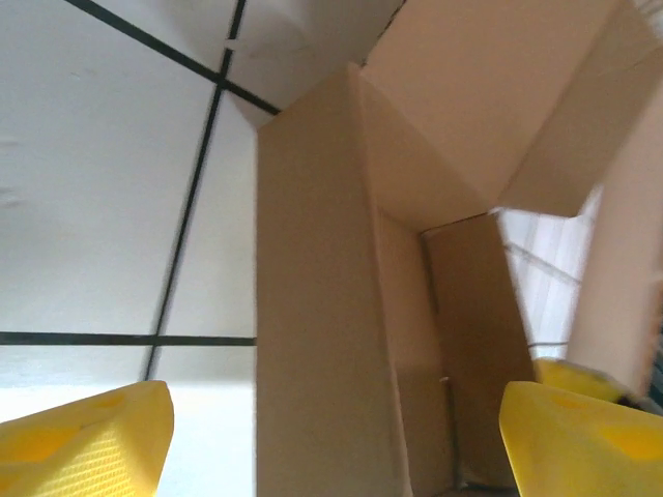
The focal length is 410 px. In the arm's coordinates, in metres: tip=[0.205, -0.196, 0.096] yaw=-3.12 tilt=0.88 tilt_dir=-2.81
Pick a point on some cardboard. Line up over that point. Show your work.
Cardboard: at (525, 92)
Going straight down, the gripper lands at: (157, 310)
Gap right in the image ≈ 0.176 m
Gap up in the image ≈ 0.087 m
Image right, in the arm's axes = (cos(yaw), sin(yaw)) = (cos(-3.12), sin(-3.12)) = (-1.000, -0.022)
Image up, in the arm's axes = (-sin(yaw), cos(yaw)) = (0.022, -1.000)
Move = gap right × image right + gap up × image up = 0.176 × (-1.000, -0.022) + 0.087 × (0.022, -1.000) = (-0.174, -0.091) m
New position = tip + move = (0.205, -0.196) + (-0.174, -0.091) = (0.031, -0.287) m
Length of the move = √((-0.174)² + (-0.091)²) = 0.196 m
Already lined up (within 0.02 m)? 0.196 ≥ 0.02, so no
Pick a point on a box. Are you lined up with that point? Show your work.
Box: at (359, 176)
Going straight down, the gripper lands at: (157, 310)
Gap right in the image ≈ 0.040 m
Gap up in the image ≈ 0.048 m
Image right, in the arm's axes = (cos(yaw), sin(yaw)) = (cos(-3.12), sin(-3.12)) = (-1.000, -0.022)
Image up, in the arm's axes = (-sin(yaw), cos(yaw)) = (0.022, -1.000)
Move = gap right × image right + gap up × image up = 0.040 × (-1.000, -0.022) + 0.048 × (0.022, -1.000) = (-0.039, -0.049) m
New position = tip + move = (0.205, -0.196) + (-0.039, -0.049) = (0.166, -0.245) m
Length of the move = √((-0.039)² + (-0.049)²) = 0.063 m
Lined up (within 0.02 m)? 0.063 ≥ 0.02, so no
